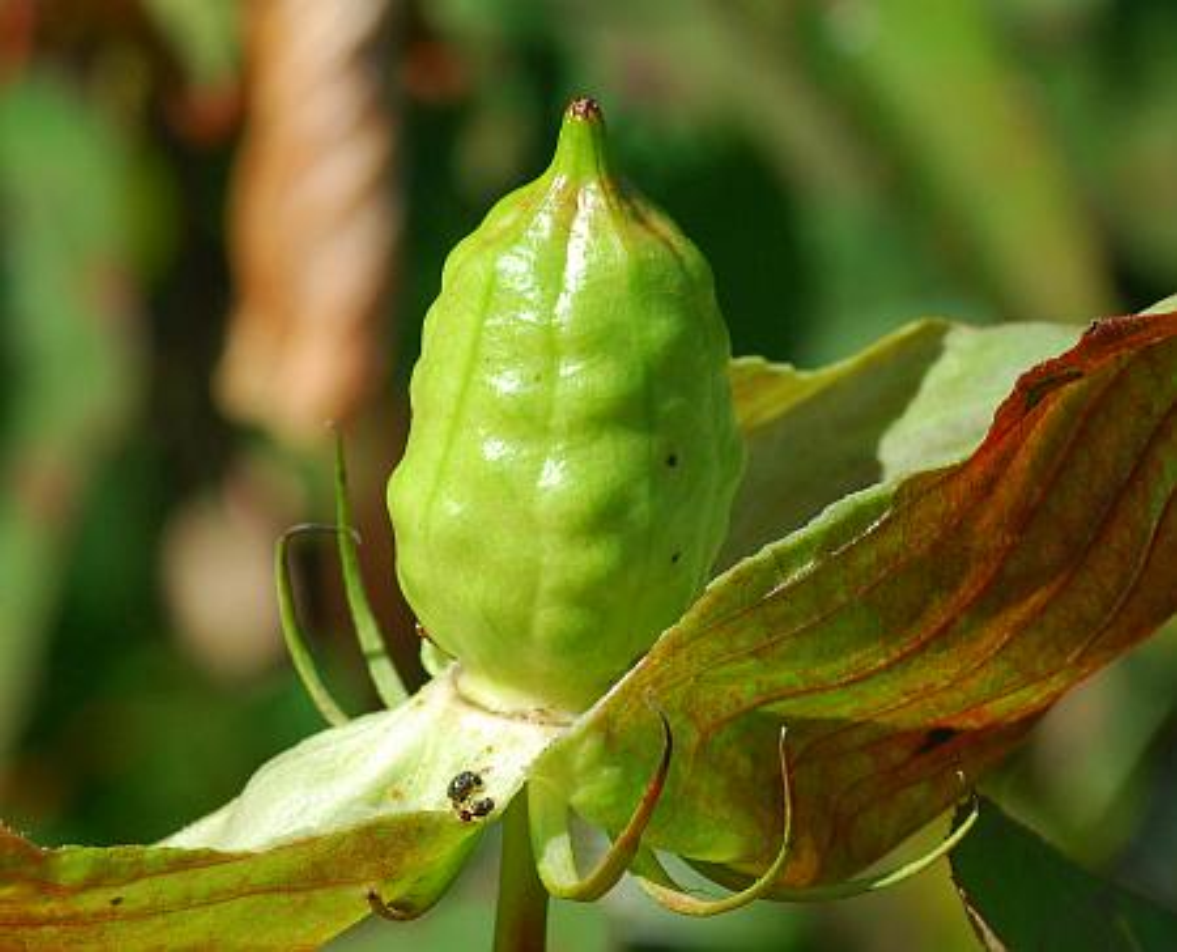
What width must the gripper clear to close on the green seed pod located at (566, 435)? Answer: Approximately 1.7 cm
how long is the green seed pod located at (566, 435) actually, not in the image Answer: Approximately 3.1 cm
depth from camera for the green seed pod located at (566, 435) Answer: Approximately 23.2 cm
